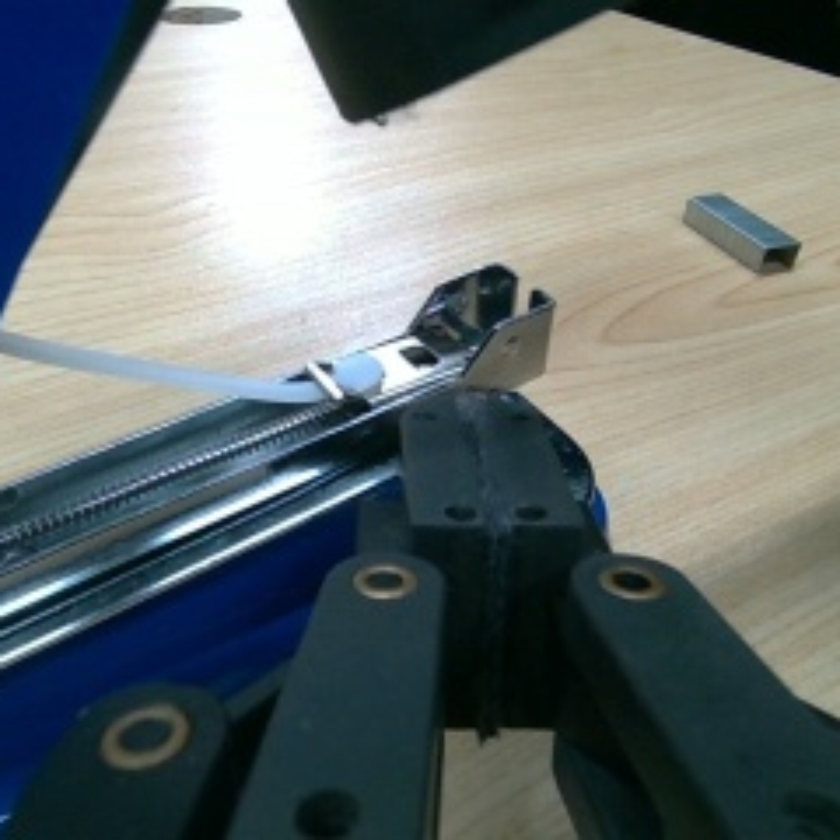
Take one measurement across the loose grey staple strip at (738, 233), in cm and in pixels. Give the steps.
Physical span ≈ 3.7 cm
Opposite edges: (687, 202), (792, 265)
Span in pixels = √((792 - 687)² + (265 - 202)²) = 122 px
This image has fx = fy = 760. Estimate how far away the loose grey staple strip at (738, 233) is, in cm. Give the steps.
Distance from the camera = focal length × physical span / span in pixels = 760 × 3.7 / 122 = 23.0 cm
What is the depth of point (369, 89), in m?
0.069
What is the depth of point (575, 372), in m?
0.173
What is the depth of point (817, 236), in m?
0.232
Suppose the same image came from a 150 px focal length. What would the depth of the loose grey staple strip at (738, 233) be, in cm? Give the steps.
Distance from the camera = focal length × physical span / span in pixels = 150 × 3.7 / 122 = 4.5 cm
